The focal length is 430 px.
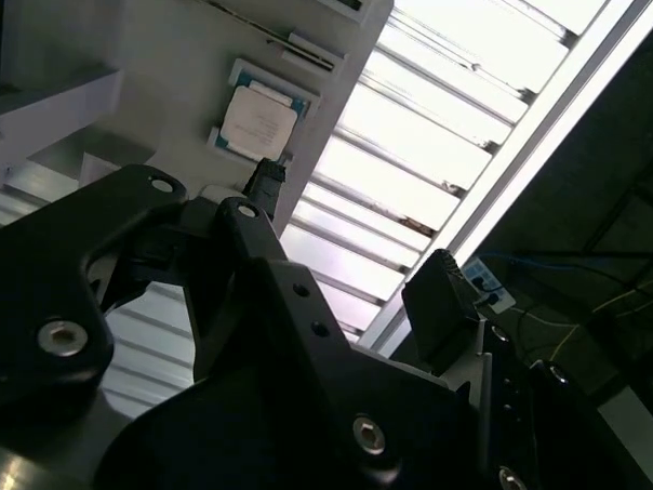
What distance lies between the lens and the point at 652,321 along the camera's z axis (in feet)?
4.561

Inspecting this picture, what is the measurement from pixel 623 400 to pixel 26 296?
1.903 metres

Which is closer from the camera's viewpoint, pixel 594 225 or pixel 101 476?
pixel 101 476

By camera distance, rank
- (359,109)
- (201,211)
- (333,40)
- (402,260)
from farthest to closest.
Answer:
(402,260)
(359,109)
(333,40)
(201,211)

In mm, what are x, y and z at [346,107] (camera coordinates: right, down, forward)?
(14, -94, 293)

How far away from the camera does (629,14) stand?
259 mm

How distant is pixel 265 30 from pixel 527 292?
129.5cm

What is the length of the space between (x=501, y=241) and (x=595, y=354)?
0.628m

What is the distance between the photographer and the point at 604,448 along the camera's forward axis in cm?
9.2

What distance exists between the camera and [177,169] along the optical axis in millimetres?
313

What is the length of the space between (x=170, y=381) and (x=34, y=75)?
0.302 meters

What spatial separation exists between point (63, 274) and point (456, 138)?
0.930 feet

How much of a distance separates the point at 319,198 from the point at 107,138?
0.158 m

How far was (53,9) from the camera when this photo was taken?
0.263 meters

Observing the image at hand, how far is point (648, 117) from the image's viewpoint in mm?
1080

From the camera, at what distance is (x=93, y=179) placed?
0.936 ft

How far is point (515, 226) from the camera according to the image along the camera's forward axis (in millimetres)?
1243

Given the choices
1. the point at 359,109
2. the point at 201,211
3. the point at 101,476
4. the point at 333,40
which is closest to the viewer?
the point at 101,476

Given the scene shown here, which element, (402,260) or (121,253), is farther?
(402,260)

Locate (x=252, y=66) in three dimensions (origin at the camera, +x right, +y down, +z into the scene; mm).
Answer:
(-46, -111, 265)

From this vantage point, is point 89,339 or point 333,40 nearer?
point 89,339

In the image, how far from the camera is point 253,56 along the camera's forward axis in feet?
0.894

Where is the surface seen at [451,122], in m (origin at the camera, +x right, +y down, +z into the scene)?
(0.087, -0.085, 0.299)
